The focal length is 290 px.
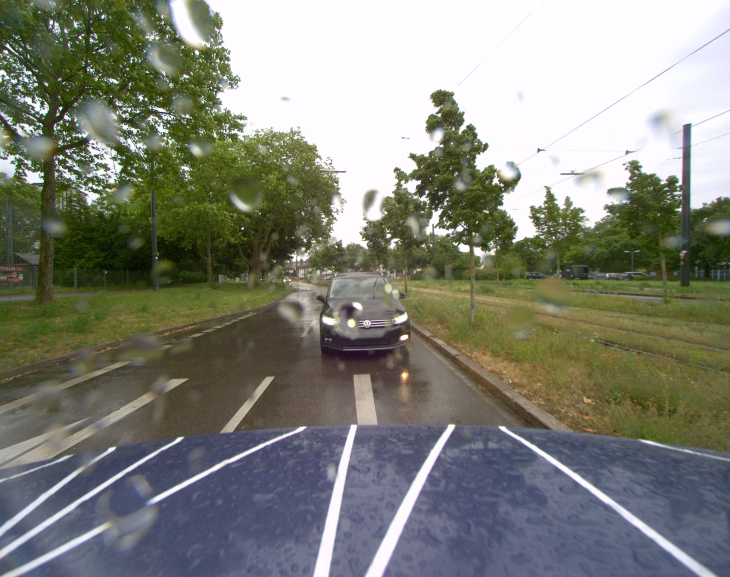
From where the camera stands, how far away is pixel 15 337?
622 cm

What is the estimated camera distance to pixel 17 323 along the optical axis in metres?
7.66

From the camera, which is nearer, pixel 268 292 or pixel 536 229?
pixel 536 229

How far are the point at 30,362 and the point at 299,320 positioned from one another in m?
7.01

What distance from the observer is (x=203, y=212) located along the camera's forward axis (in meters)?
21.8

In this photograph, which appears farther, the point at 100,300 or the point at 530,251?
the point at 530,251

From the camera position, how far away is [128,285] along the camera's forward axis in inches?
903

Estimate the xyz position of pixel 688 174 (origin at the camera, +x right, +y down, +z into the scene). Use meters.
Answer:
(21.87, -7.72, 20.28)

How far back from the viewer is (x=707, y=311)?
9.54 metres

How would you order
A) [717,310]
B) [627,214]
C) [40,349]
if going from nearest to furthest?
[40,349], [717,310], [627,214]

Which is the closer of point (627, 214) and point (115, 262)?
point (627, 214)

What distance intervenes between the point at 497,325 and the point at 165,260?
31.0m

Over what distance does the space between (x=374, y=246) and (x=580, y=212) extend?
12.3 metres

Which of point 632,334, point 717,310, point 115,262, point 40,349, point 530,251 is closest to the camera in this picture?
point 40,349

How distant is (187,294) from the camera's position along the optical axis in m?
17.6

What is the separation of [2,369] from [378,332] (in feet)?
22.5

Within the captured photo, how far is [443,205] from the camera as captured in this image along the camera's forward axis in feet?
26.2

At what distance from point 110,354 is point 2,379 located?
6.21 feet

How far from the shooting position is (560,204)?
1730 centimetres

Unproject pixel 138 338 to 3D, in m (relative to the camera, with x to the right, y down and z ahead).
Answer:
(-6.20, 1.35, 7.69)

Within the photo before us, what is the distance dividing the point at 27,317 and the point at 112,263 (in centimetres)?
1661

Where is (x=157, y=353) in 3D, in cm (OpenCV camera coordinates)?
(-492, 154, 668)

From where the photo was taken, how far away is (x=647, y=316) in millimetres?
10425
